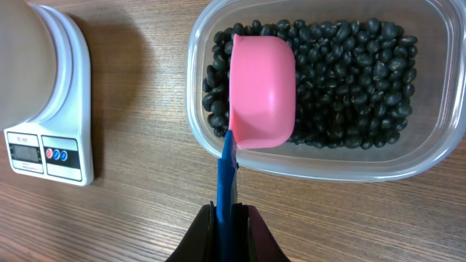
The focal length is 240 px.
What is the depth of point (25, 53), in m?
0.22
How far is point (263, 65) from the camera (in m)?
0.13
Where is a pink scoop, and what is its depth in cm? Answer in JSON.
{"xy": [263, 78], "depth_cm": 12.6}
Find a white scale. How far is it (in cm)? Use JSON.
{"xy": [49, 142], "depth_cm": 29.9}
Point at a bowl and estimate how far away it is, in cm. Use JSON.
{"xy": [432, 19], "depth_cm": 12.8}
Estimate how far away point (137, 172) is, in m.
0.28
